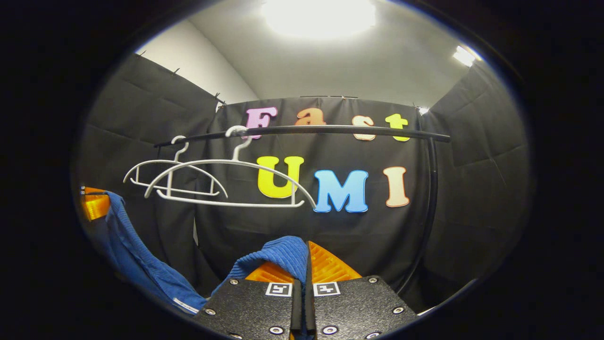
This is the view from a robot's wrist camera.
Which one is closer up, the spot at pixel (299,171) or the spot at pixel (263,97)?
spot at pixel (299,171)

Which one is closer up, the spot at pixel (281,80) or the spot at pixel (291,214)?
spot at pixel (291,214)

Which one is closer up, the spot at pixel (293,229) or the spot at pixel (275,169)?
spot at pixel (293,229)

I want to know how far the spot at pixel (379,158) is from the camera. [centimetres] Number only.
91.6

